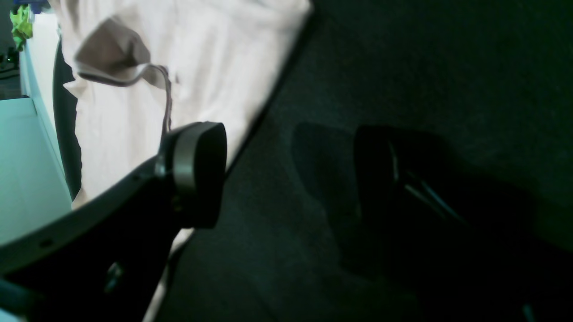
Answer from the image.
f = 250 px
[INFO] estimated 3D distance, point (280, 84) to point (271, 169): 5.7 cm
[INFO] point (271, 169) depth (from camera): 17.0 cm
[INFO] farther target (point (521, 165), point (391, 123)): point (391, 123)
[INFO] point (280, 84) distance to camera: 15.4 cm
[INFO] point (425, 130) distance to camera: 10.7 cm
